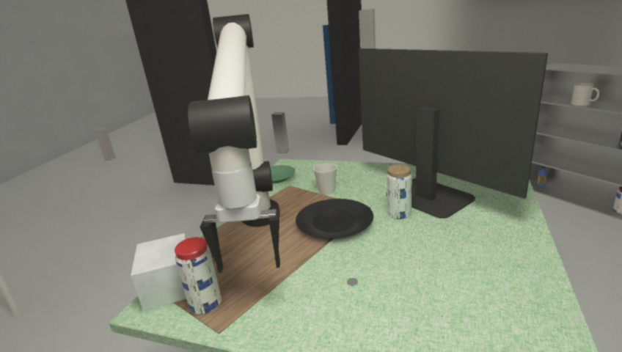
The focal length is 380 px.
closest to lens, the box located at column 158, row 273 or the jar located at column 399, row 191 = the box
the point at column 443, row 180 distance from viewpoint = 125.6 centimetres
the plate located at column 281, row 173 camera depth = 143.1 centimetres
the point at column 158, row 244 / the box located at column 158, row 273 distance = 9.8 centimetres
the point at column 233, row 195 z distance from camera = 64.5 centimetres
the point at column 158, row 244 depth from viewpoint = 87.8 centimetres
